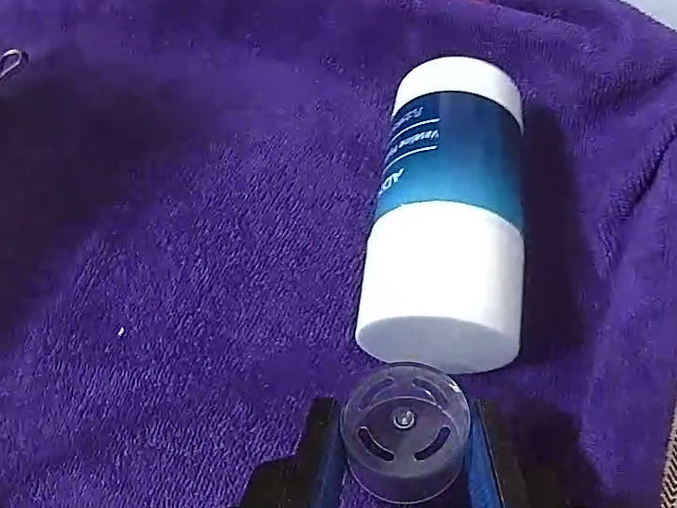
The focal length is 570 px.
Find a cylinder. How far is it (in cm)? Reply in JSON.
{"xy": [442, 266], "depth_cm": 11.4}
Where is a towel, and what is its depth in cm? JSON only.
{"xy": [67, 325], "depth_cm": 14.5}
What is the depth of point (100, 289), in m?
0.15
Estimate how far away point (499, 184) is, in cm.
12.4
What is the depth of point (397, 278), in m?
0.12
